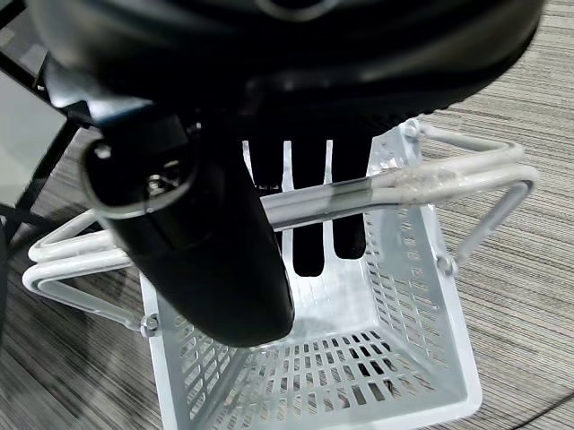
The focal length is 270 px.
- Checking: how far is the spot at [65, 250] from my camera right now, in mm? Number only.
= 142
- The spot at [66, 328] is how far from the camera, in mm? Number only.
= 792
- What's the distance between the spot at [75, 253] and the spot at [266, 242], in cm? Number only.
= 12.3
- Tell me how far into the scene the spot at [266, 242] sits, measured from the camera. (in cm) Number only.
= 7.7
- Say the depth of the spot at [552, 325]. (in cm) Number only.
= 49.6
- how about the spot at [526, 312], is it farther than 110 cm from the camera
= No
